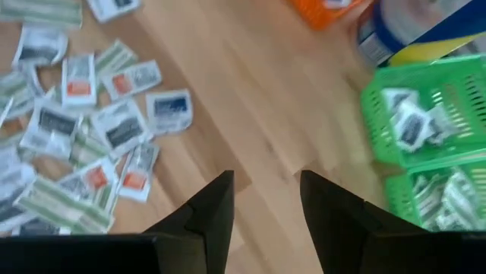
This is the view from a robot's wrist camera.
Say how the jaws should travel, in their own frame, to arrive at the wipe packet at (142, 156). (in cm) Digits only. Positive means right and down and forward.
[-12.6, 5.9, 15.0]
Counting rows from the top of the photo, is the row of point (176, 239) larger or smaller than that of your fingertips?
larger
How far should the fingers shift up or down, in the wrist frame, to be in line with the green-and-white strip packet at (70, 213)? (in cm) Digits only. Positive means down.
10.5
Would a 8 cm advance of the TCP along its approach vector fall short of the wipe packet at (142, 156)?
yes
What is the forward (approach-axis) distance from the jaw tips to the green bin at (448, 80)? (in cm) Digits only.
24.0
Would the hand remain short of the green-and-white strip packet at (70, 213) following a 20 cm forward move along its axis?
no
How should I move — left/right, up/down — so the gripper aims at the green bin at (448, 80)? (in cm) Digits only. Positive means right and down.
[26.3, -1.2]
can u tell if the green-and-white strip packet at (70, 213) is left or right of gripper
left
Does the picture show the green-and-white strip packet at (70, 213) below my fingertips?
yes
